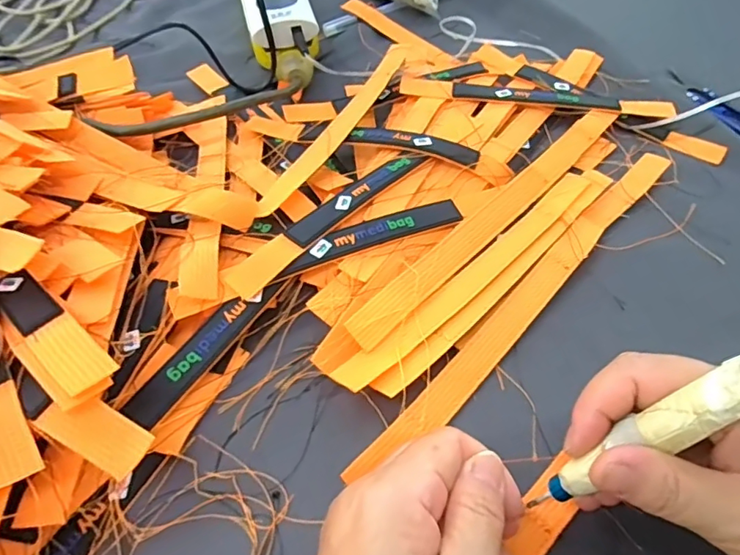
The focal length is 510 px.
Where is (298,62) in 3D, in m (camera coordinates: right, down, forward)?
(-0.060, -0.183, 0.440)

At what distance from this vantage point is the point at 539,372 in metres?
0.271

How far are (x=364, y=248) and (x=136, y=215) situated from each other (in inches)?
5.41

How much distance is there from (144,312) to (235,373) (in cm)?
6.3

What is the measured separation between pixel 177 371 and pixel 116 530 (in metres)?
0.074

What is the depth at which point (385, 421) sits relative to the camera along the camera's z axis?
0.860 ft

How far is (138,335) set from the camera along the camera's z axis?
0.956 feet

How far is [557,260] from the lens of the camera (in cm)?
30.6

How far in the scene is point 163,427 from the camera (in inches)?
10.48

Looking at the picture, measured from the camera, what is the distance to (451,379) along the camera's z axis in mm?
265

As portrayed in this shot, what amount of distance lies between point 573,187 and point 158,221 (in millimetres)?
276

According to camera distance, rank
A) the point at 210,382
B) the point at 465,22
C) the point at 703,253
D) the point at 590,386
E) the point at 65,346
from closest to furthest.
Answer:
the point at 590,386, the point at 65,346, the point at 210,382, the point at 703,253, the point at 465,22

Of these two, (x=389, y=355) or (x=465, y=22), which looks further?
(x=465, y=22)

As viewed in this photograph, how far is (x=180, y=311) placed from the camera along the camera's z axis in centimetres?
28.8

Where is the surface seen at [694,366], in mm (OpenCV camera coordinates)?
(121, 33, 178)

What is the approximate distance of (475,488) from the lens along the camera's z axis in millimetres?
188

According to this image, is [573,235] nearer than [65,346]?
No

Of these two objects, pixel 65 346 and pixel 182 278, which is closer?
pixel 65 346

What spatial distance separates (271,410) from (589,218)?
0.233 meters

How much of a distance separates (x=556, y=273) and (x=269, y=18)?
30.5 cm

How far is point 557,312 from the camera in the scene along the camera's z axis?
0.292 metres

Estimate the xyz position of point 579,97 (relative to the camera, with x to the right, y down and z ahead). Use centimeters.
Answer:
(17.2, -14.9, 40.0)

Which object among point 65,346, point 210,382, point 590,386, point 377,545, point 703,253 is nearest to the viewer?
point 377,545
